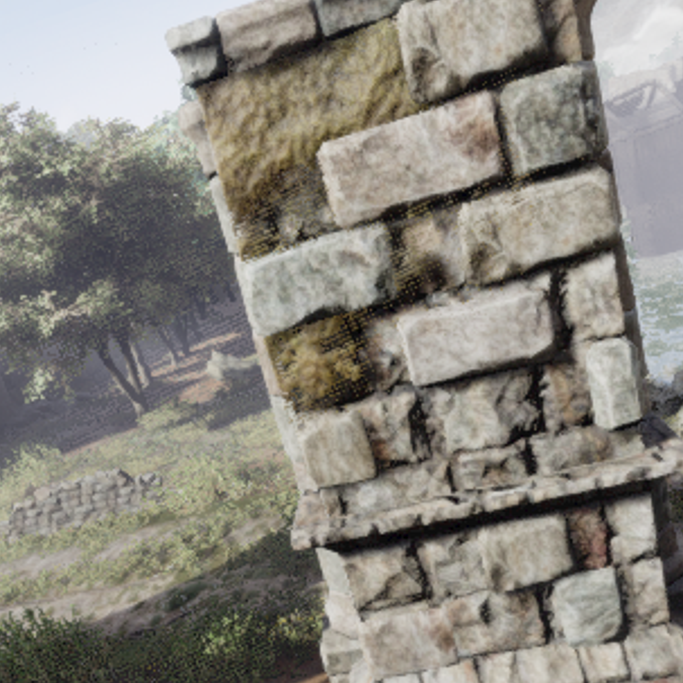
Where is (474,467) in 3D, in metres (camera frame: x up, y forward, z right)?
(-1.01, 5.64, 1.02)

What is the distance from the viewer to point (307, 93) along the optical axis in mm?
5026

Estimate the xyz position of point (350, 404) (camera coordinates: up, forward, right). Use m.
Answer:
(-0.51, 5.56, 0.06)

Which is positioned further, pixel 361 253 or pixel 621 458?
pixel 621 458

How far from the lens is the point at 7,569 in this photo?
1206cm

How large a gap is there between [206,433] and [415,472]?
12874 millimetres

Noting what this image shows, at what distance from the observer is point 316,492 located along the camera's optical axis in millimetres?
6369

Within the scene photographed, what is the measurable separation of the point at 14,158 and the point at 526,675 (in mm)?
15193

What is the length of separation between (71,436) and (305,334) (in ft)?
59.6

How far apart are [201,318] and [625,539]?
49.1 m

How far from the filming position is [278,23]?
192 inches

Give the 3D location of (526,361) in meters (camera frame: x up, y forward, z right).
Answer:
(-0.17, 5.34, 1.33)

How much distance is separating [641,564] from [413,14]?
4.41 metres

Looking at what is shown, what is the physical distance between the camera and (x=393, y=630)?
19.6 ft

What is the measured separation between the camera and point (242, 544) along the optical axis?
10.8m

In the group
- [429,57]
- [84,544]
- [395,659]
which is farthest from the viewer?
[84,544]

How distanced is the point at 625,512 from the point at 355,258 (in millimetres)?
2905

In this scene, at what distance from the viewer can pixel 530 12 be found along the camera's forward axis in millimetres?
4823

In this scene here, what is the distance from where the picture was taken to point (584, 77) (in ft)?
16.0

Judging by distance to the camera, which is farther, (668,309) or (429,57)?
(668,309)

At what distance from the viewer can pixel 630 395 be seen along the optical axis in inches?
211

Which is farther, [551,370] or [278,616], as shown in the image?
[278,616]

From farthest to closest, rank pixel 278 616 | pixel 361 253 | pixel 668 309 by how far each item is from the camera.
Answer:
pixel 668 309 → pixel 278 616 → pixel 361 253
